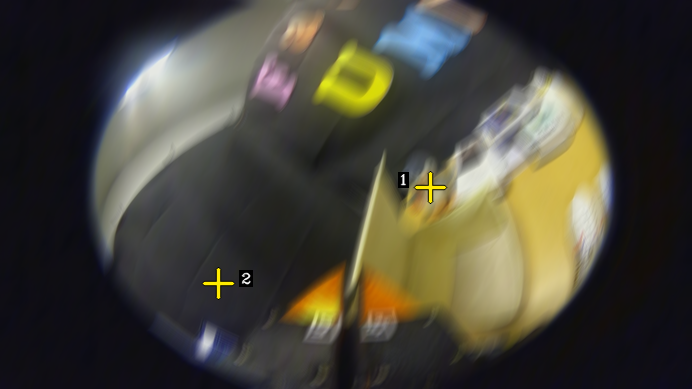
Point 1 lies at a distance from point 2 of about 93.0 cm.
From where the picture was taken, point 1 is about 51.8 cm away.
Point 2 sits 51.5 cm from the camera.
